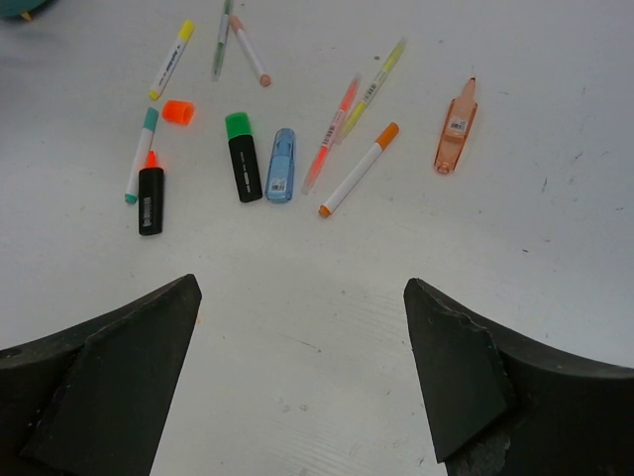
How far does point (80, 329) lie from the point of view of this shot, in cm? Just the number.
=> 9.2
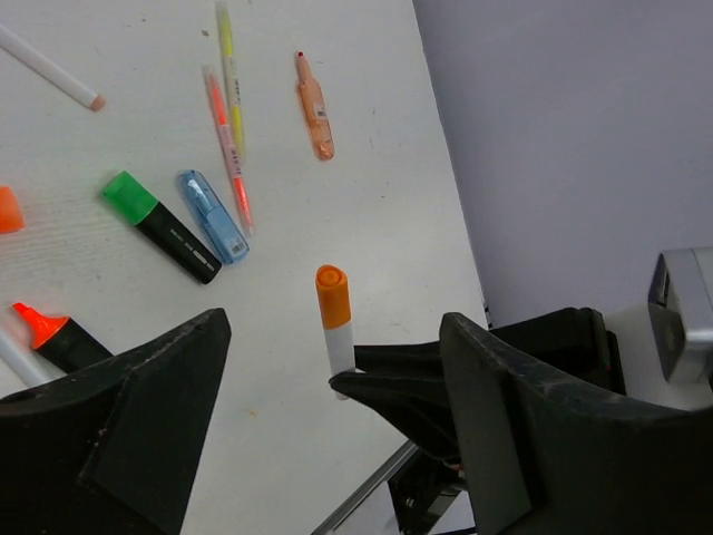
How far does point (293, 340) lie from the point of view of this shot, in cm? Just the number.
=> 43.2
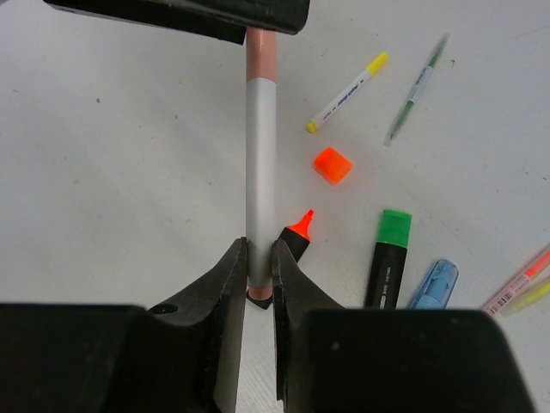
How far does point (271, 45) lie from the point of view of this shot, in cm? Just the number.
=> 13.9
